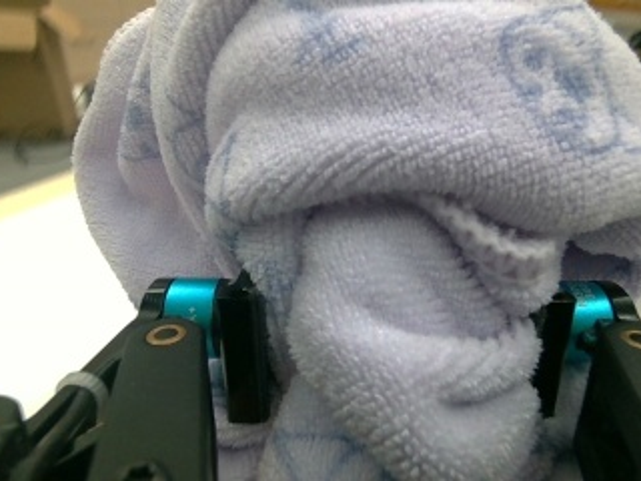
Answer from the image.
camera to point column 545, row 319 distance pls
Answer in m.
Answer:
Roughly 0.077 metres.
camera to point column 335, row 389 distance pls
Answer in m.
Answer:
Roughly 0.066 metres.
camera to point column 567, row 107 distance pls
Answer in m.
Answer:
Roughly 0.062 metres.
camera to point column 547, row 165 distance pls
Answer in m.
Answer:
Roughly 0.060 metres.
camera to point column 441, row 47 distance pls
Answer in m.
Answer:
Roughly 0.061 metres.
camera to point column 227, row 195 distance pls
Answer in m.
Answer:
Roughly 0.070 metres.
